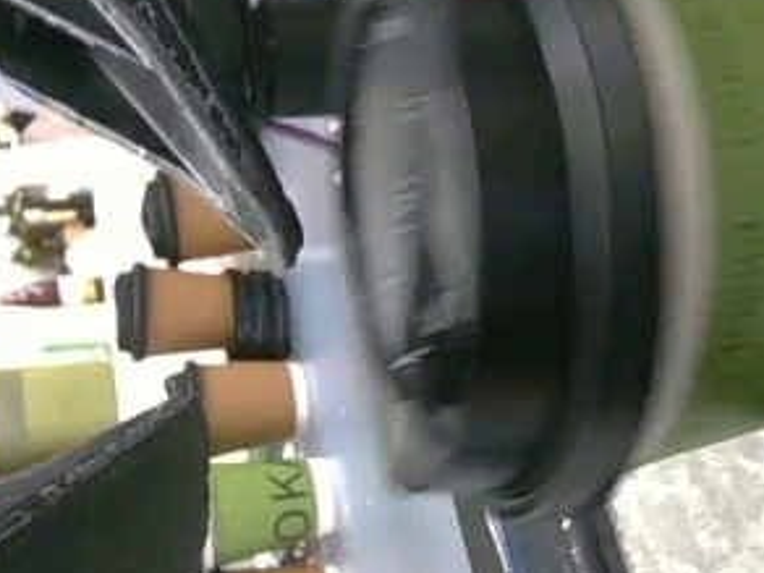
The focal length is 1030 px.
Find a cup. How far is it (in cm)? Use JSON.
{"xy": [173, 310], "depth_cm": 85.3}
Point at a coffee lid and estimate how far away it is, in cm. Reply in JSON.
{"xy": [487, 79], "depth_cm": 11.9}
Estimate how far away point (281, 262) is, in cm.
17.3
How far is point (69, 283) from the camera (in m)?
2.703
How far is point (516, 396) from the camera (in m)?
0.123
